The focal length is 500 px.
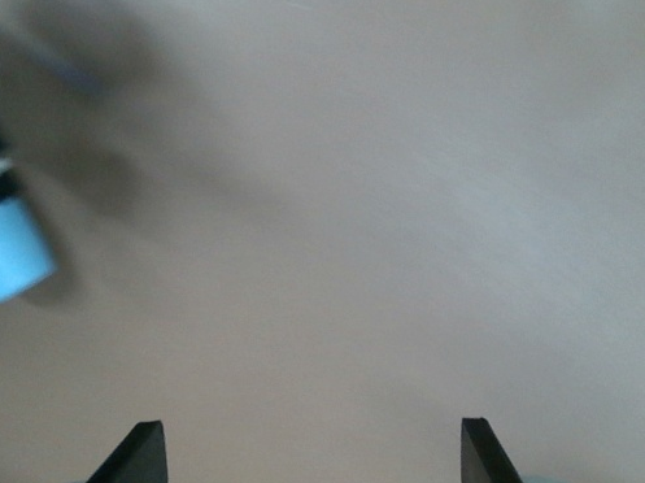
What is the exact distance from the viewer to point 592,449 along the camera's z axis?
1.634 ft

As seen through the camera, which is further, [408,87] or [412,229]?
[412,229]

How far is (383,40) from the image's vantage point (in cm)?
41.3

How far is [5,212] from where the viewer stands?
0.412 m

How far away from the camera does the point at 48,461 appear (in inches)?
20.03

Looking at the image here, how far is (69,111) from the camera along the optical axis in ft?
1.413

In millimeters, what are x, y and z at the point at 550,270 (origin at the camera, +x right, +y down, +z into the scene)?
(213, 27, 456)

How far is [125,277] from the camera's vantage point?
1.524 ft

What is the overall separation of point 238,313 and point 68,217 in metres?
0.171

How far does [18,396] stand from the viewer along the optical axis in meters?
0.492

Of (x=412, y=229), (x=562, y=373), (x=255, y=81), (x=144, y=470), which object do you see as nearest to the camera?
(x=144, y=470)

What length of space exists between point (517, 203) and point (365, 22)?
0.204m

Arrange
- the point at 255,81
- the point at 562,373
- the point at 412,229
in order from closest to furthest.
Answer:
the point at 255,81
the point at 412,229
the point at 562,373

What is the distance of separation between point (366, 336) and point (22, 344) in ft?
1.057

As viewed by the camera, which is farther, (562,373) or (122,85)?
(562,373)

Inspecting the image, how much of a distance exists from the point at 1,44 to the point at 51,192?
12.5cm

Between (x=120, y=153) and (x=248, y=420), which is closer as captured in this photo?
(x=120, y=153)

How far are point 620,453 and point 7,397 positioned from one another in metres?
0.614

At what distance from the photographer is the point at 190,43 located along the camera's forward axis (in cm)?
41.6

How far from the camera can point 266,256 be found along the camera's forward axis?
0.457 m

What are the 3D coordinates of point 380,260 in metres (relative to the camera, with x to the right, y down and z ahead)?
(0.054, 0.017, 0.457)

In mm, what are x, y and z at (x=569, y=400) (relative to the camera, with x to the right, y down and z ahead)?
(246, 159, 486)

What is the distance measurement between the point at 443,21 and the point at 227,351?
349 mm
